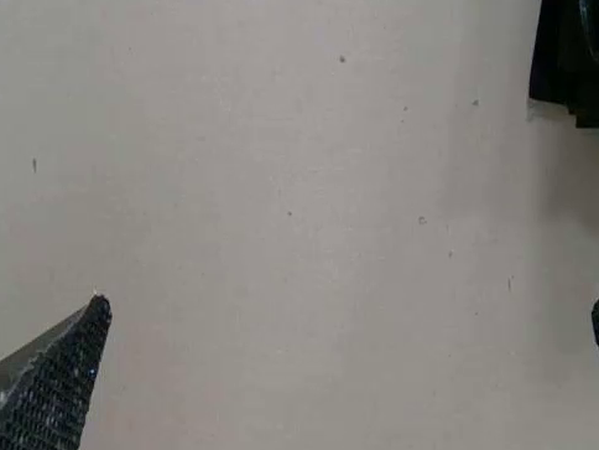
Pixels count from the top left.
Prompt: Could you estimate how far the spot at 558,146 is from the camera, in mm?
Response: 487

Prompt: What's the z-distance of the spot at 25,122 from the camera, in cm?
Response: 54.6

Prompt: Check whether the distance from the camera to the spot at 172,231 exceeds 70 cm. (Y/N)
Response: N

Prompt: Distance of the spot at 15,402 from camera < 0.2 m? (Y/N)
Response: Y

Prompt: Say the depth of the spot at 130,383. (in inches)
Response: 23.8

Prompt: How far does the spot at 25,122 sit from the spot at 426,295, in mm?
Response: 378

